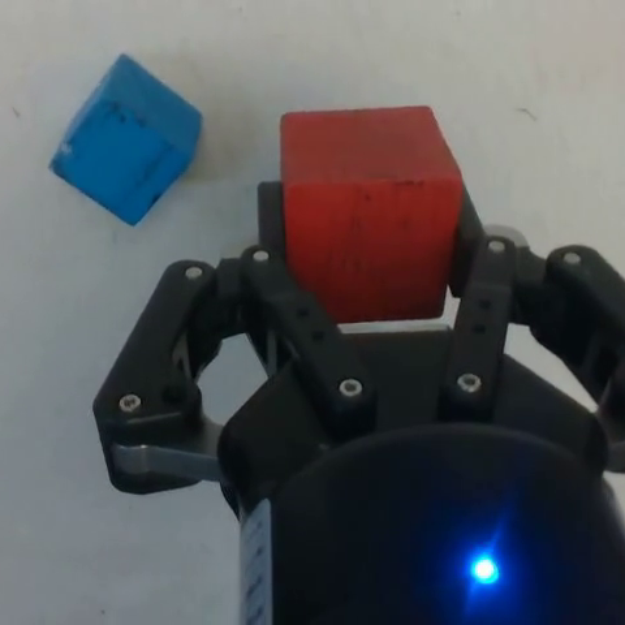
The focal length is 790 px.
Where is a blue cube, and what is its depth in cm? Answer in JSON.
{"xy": [128, 138], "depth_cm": 36.0}
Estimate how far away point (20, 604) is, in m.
0.688
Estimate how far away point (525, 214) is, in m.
0.440
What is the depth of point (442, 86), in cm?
39.5
